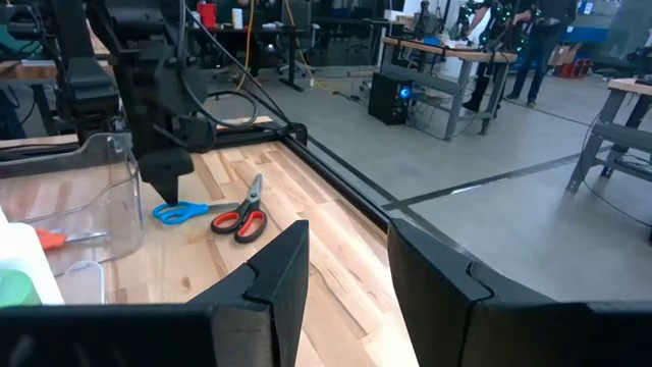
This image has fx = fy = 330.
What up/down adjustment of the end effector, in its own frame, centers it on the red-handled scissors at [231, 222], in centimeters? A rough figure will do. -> 17 down
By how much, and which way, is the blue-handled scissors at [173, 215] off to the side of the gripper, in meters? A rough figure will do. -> 0.23 to the left
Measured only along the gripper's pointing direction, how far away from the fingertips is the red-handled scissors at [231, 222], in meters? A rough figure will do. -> 0.34
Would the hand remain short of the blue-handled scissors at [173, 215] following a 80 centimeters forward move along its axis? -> No.
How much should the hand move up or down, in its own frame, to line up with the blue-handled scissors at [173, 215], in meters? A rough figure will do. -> 0.16 down
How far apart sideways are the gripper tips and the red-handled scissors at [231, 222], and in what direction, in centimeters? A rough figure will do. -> 15 to the left
